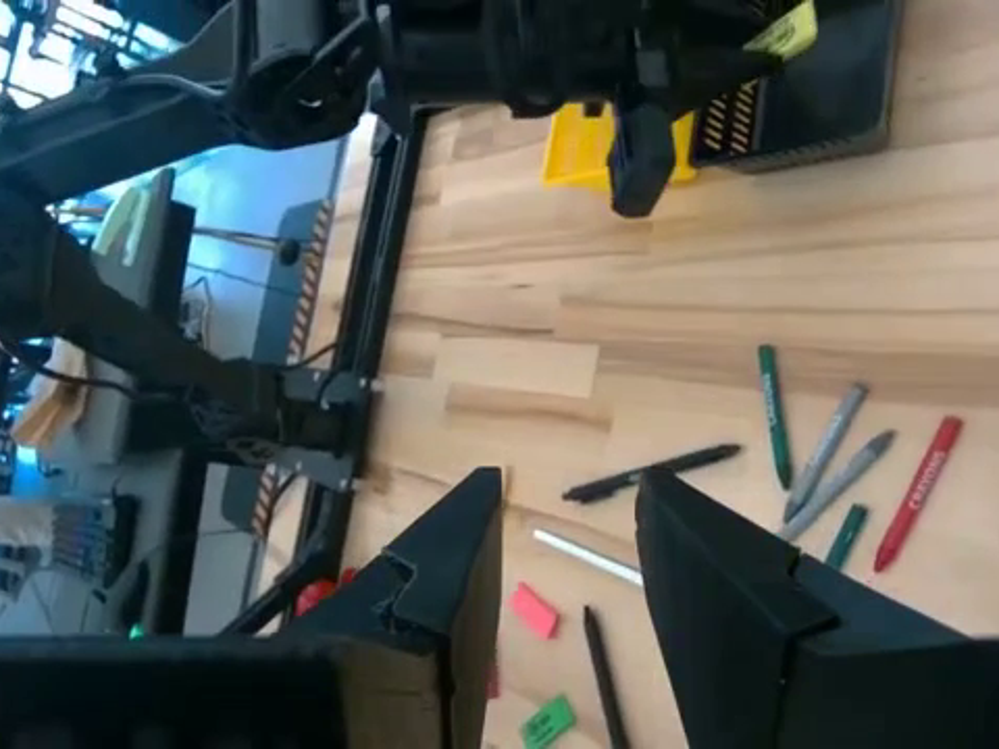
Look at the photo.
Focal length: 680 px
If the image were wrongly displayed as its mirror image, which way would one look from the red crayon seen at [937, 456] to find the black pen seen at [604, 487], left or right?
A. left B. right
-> B
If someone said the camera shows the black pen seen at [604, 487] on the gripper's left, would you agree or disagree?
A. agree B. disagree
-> B
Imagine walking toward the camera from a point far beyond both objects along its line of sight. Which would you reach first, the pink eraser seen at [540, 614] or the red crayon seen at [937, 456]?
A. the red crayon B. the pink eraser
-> B
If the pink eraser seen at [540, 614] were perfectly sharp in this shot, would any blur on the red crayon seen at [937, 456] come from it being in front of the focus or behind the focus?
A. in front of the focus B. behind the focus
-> A
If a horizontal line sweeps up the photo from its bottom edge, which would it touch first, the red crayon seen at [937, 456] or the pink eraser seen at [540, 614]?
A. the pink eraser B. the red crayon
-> A
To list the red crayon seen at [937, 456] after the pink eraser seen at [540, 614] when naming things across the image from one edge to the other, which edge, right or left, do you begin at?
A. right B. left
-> B
